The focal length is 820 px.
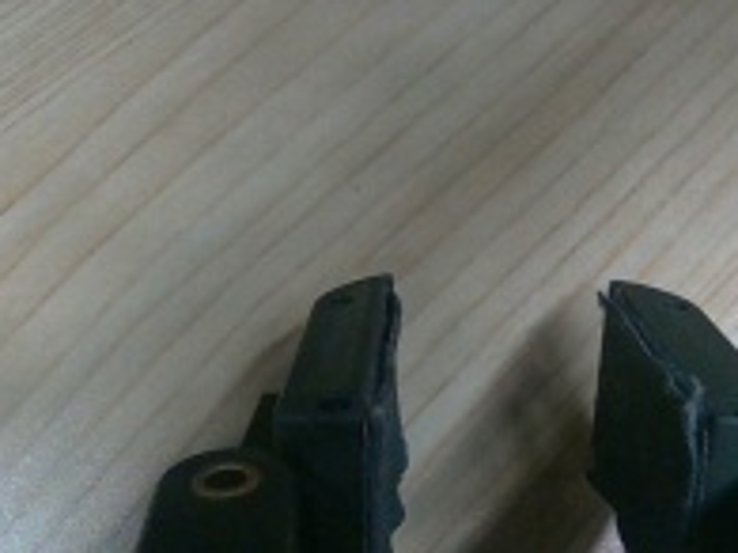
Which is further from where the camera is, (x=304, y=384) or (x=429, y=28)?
(x=429, y=28)

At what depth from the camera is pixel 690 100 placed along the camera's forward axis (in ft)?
0.420

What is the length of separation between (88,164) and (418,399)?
6.1 cm

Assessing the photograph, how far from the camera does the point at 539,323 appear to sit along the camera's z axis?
4.50 inches

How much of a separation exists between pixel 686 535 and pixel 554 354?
1.76 inches

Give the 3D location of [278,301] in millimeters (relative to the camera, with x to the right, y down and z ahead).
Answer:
(-13, 4, 117)

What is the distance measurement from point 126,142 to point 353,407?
0.074 meters

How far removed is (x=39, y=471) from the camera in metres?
0.109

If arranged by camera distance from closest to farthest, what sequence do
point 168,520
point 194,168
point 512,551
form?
point 168,520 → point 512,551 → point 194,168

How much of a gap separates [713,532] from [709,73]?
0.085 metres

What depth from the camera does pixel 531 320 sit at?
0.376 ft

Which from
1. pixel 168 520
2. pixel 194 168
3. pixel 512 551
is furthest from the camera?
pixel 194 168

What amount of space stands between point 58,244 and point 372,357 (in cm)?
6.4

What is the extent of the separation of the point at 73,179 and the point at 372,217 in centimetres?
4.5

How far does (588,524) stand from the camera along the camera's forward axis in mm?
103

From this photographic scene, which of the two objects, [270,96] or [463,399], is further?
[270,96]

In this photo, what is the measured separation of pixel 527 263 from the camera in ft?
0.388

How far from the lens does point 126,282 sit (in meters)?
0.120

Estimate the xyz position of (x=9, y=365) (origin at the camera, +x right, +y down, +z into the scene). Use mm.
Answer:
(-49, 12, 115)

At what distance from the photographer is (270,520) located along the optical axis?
65 millimetres

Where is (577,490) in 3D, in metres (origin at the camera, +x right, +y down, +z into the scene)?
(0.027, 0.028, 0.105)

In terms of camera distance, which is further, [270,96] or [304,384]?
[270,96]

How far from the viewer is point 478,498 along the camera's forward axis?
0.345 ft
